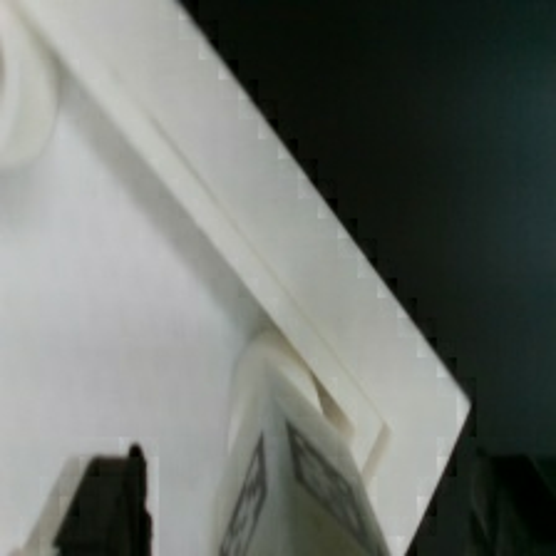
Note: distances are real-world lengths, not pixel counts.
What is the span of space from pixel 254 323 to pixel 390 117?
0.068m

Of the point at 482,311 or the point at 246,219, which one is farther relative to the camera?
the point at 482,311

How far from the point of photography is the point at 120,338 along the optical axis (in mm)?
147

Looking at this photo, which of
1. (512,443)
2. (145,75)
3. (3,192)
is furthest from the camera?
(512,443)

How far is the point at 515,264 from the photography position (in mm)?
157

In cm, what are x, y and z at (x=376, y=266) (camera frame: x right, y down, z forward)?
(3.7, -0.1, 15.3)

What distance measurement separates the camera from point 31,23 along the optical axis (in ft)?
0.378

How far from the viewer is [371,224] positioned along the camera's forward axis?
0.151 metres

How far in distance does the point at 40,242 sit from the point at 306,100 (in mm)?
100

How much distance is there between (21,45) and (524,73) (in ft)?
0.564

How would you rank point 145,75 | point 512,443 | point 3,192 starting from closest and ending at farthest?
point 145,75 < point 3,192 < point 512,443

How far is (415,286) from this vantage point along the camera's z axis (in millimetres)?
155

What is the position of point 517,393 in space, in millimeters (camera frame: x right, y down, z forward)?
(98, 28, 163)

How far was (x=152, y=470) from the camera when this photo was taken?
153 mm

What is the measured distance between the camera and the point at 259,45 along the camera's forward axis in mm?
141

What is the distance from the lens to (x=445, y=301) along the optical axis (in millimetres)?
156

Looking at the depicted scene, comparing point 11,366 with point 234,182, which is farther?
point 11,366

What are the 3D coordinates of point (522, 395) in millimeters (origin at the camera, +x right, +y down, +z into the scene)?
(100, 29, 163)

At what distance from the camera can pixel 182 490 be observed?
0.155 metres

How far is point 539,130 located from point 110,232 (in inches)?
6.45

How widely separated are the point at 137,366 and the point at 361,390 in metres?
0.083

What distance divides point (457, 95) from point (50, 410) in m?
0.167

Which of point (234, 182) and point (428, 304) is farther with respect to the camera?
point (428, 304)
